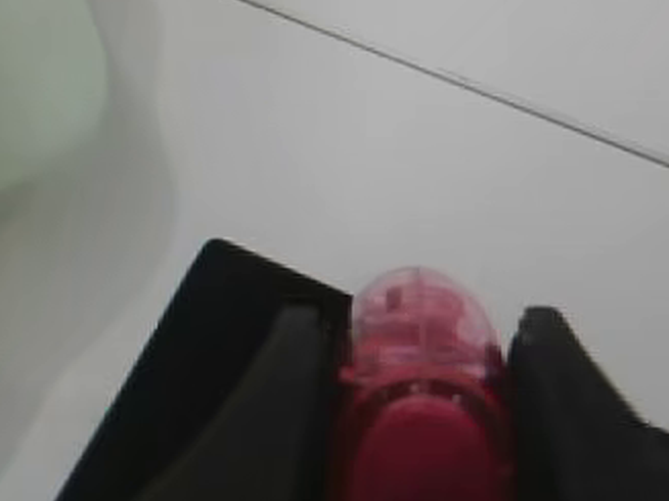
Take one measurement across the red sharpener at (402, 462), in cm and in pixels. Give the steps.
Physical size: about 1.8 cm
Edges: (335, 460), (513, 466)
Apparent size = sqrt((513 - 335)^2 + (466 - 460)^2) = 178 px
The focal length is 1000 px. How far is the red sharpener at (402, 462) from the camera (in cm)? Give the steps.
Depth = focal length * physical size / apparent size = 1000 * 1.8 / 178 = 10.1 cm
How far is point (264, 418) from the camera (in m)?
0.09
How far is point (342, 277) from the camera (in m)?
0.26
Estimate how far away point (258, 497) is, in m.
0.08
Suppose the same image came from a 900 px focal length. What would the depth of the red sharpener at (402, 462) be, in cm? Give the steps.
Depth = focal length * physical size / apparent size = 900 * 1.8 / 178 = 9.1 cm
